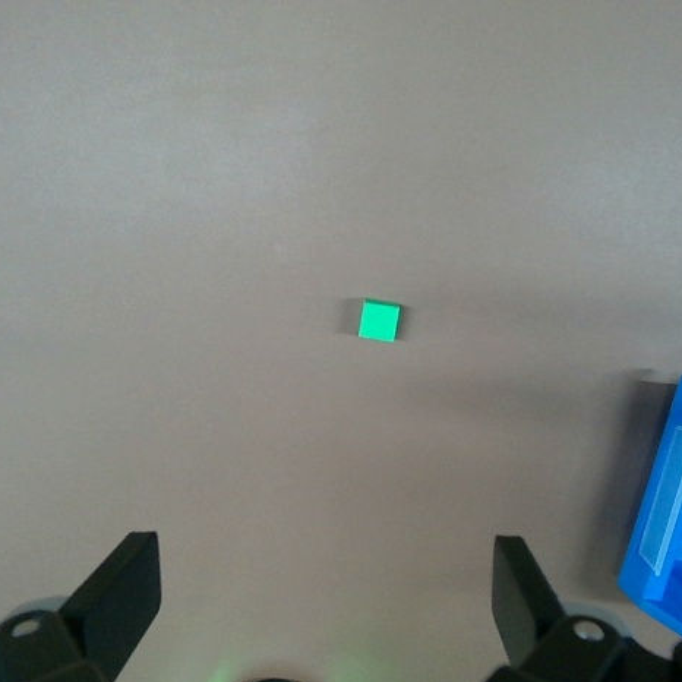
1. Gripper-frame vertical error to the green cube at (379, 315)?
Go 2.7 in up.
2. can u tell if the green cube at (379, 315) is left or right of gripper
Right, as far as I can tell.
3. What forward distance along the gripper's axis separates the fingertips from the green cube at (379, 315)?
I'd say 15.5 in.
